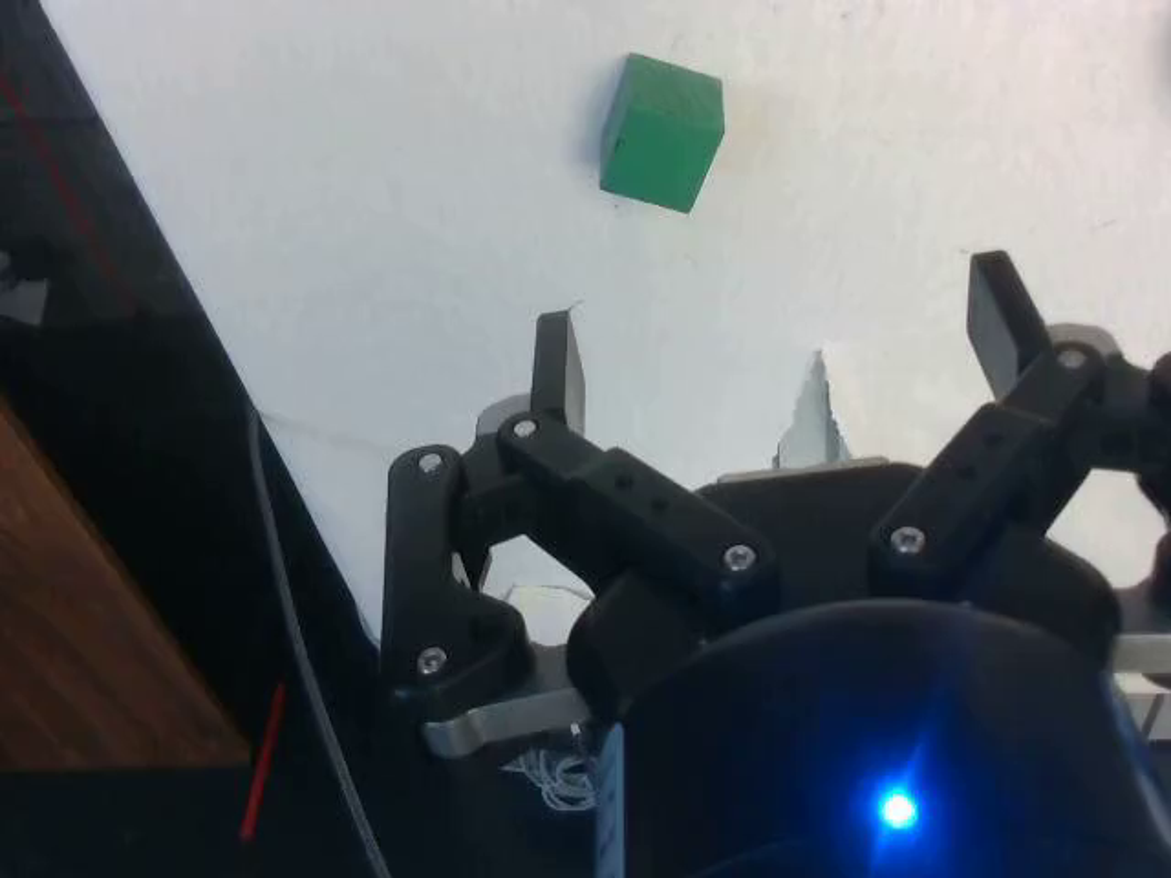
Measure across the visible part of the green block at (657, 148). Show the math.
Physical size ≈ 6.6 cm
Edge pixels: (642, 199), (682, 68)
Size in pixels = √((682 − 642)² + (199 − 68)²) = 137 px
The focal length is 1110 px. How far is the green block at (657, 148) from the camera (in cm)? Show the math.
Depth = focal length × physical size ÷ size in pixels = 1110 × 6.6 ÷ 137 = 53.5 cm
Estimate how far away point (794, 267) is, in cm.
64.5
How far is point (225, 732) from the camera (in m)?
1.136
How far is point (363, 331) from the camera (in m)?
0.691
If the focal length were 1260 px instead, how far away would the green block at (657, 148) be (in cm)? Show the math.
Depth = focal length × physical size ÷ size in pixels = 1260 × 6.6 ÷ 137 = 60.7 cm
